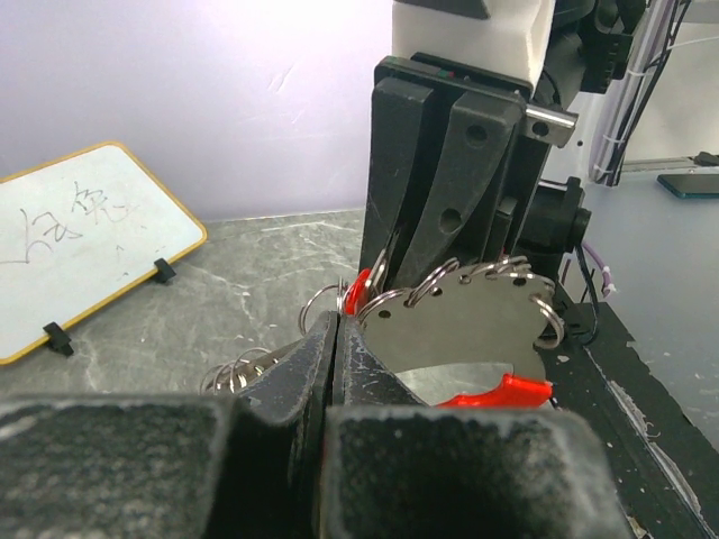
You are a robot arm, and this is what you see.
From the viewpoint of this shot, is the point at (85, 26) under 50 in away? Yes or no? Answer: Yes
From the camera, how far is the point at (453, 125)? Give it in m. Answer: About 0.153 m
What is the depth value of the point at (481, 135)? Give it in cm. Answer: About 15.2 cm
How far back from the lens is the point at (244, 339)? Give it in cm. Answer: About 51.1 cm
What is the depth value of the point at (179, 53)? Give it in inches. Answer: About 24.7 in
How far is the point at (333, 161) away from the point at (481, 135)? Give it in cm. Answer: About 62.1 cm
